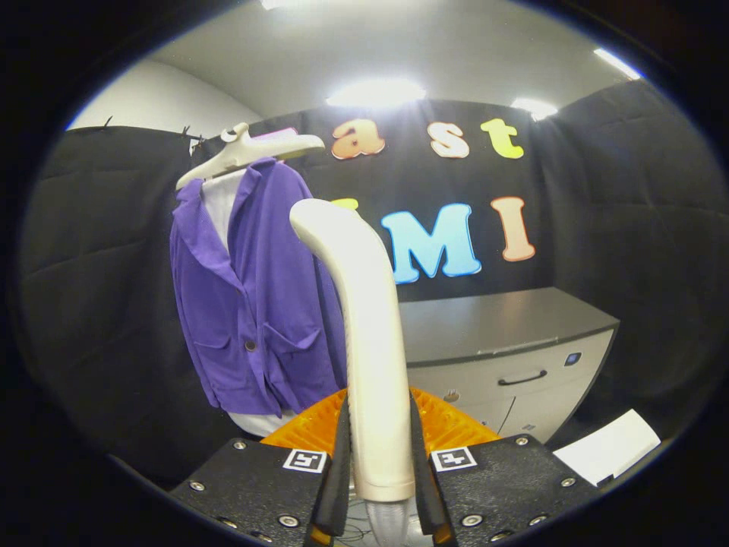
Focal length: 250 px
- measured distance the purple jacket seen at (257, 297) to the grey-topped cabinet seen at (507, 334): 18 inches
- measured distance the surface at (277, 438) to the cream garment steamer seen at (370, 334): 3 inches
- measured distance the surface at (310, 443) to the surface at (241, 189): 18 inches
- measured distance the surface at (263, 289) to the surface at (288, 150): 12 inches
